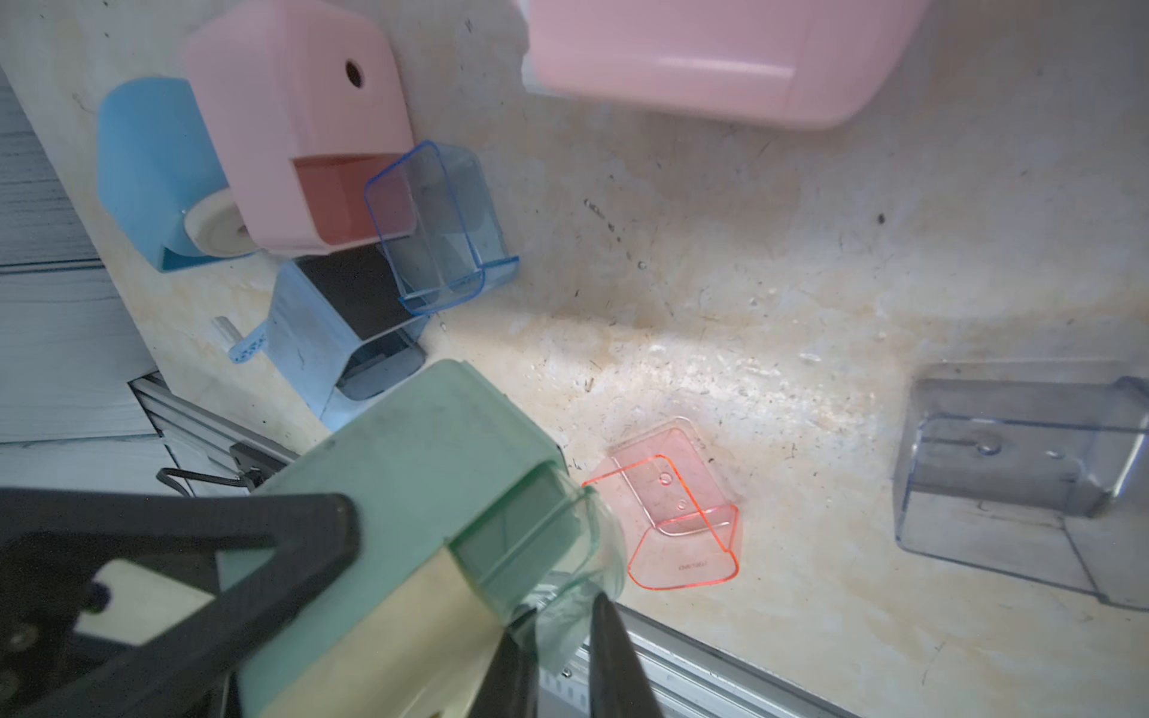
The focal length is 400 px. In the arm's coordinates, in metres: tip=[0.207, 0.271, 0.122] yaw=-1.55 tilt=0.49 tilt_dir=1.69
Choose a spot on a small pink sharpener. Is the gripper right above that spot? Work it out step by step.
Small pink sharpener: at (292, 73)
Going straight down, the gripper lands at: (574, 601)
Gap right in the image ~ -0.132 m
Gap up in the image ~ 0.109 m
Image right, in the arm's axes = (cos(yaw), sin(yaw)) = (cos(-1.55), sin(-1.55)) = (0.021, -1.000)
Image up, in the arm's axes = (-sin(yaw), cos(yaw)) = (1.000, 0.021)
Move = gap right * image right + gap up * image up = -0.132 * (0.021, -1.000) + 0.109 * (1.000, 0.021) = (0.106, 0.134) m
Target = tip + move = (0.207, 0.271) + (0.106, 0.134) = (0.313, 0.405) m
Distance to move = sqrt(0.106**2 + 0.134**2) = 0.171 m
Lined up (within 0.02 m)? 0.171 >= 0.02, so no
